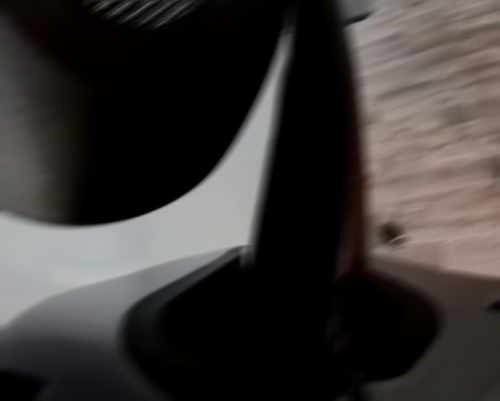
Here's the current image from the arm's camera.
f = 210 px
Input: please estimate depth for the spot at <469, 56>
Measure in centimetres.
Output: 57.5
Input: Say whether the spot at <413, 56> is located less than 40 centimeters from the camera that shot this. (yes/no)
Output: No
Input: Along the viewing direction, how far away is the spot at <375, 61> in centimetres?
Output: 98.2
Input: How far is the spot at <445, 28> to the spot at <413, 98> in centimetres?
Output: 57.2
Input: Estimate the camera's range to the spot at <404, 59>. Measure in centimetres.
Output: 84.4
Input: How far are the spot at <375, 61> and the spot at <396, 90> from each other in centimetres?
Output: 30.0
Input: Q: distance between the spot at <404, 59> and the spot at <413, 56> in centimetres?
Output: 5.8
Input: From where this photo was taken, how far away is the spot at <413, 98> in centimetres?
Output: 79.9
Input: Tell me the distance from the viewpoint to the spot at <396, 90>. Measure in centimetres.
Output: 86.9
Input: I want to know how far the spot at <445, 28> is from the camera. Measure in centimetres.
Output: 65.6
